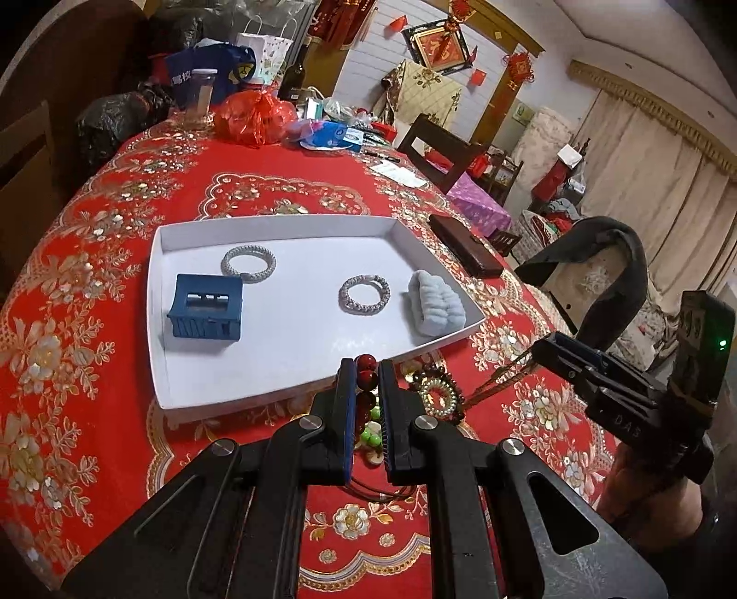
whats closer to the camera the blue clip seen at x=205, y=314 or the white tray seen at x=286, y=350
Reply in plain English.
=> Between the white tray seen at x=286, y=350 and the blue clip seen at x=205, y=314, the nearer to the camera turns out to be the blue clip.
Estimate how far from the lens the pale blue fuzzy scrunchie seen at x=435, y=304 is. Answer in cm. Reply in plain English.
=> In this image, the depth of the pale blue fuzzy scrunchie seen at x=435, y=304 is roughly 30cm.
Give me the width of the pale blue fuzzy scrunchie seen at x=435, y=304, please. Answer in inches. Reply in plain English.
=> Width-wise, the pale blue fuzzy scrunchie seen at x=435, y=304 comes in at 2in.
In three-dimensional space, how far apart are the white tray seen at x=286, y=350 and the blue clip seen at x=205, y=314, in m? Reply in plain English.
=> The distance from the white tray seen at x=286, y=350 to the blue clip seen at x=205, y=314 is 0.08m.
